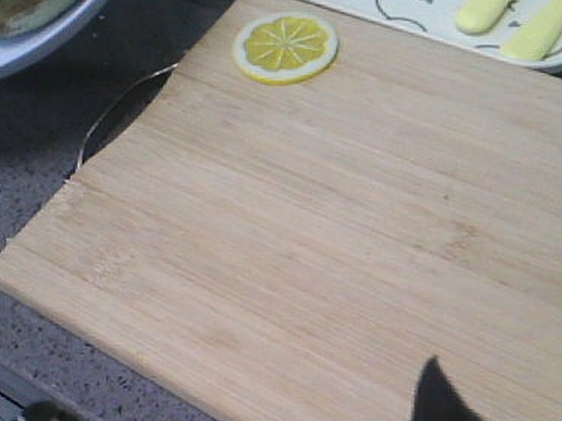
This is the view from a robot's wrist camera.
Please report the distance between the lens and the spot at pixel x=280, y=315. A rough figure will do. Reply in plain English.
In camera coordinates, the spot at pixel x=280, y=315 has a depth of 0.32 m.
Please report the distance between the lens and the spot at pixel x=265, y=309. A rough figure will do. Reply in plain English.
In this image, the depth of the spot at pixel x=265, y=309 is roughly 0.32 m.
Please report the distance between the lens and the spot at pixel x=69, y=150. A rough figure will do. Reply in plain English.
The spot at pixel x=69, y=150 sits 0.41 m from the camera.
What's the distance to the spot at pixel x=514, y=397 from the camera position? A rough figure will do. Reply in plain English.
Along the camera's viewing axis, the spot at pixel x=514, y=397 is 0.29 m out.
